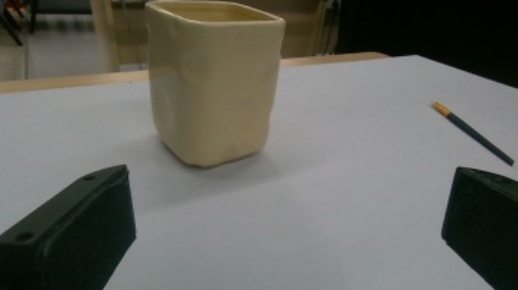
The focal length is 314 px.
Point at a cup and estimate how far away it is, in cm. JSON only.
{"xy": [213, 79], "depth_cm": 20.6}
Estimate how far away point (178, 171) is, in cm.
25.2
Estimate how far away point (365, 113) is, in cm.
38.8
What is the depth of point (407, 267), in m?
0.195
